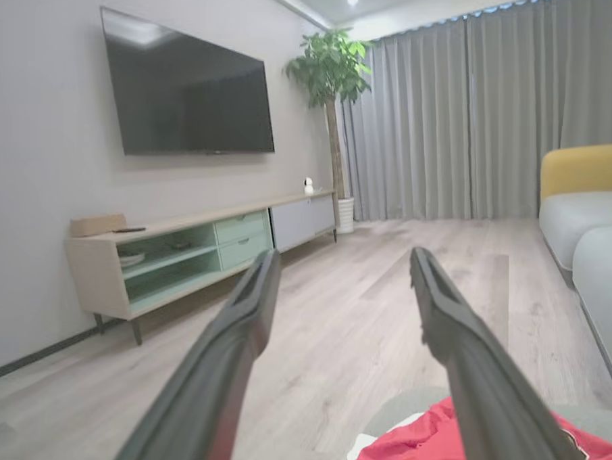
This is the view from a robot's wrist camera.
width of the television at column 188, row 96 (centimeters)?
71.4
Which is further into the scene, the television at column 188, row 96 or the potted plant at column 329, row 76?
potted plant
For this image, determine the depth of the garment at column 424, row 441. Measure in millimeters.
314
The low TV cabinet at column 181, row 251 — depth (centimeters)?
178.9
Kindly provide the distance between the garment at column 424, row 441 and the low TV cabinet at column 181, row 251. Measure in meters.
1.763
